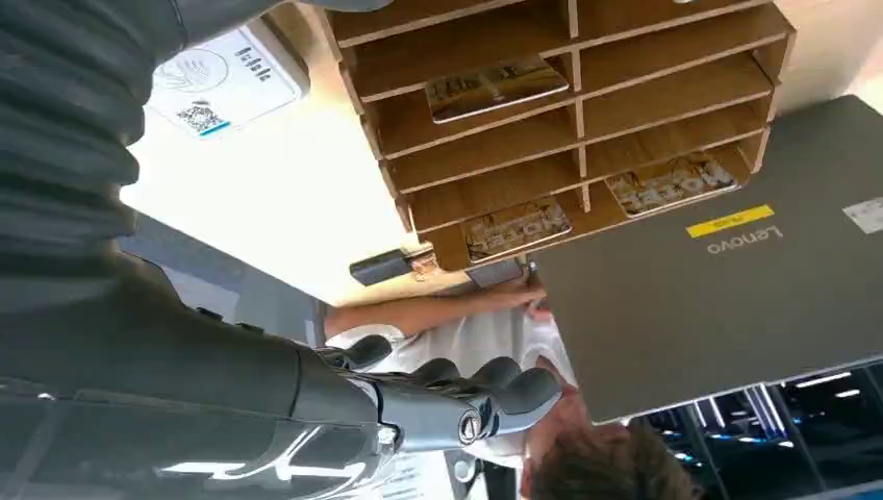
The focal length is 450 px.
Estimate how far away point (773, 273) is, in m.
0.367
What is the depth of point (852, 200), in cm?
38.1
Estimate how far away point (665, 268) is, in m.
0.399
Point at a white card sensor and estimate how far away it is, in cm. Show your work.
Position in the image: (224, 79)
Opposite edges: (158, 112), (290, 53)
Size in the image = √((290 − 158)² + (112 − 53)²) = 145 px
Physical size ≈ 8.5 cm
Depth = focal length × physical size / size in the image = 450 × 8.5 / 145 = 26.4 cm
